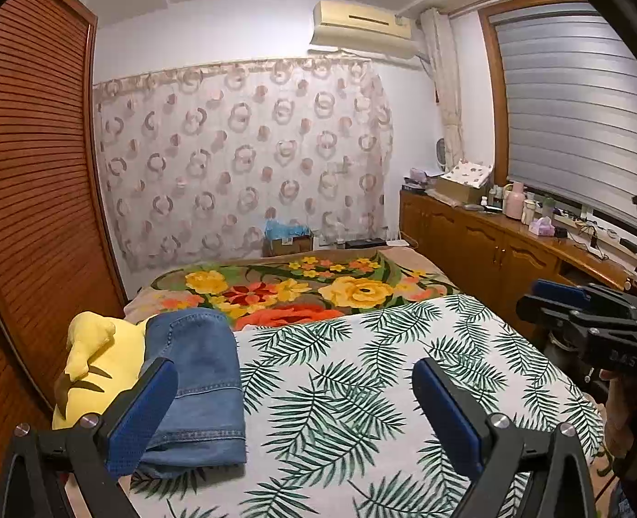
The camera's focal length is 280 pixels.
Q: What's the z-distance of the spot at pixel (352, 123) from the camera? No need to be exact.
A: 75 inches
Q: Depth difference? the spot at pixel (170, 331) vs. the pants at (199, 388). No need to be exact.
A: 3 inches
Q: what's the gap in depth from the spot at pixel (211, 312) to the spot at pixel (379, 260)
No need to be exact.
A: 40 inches
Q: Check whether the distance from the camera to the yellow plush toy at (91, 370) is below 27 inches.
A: yes
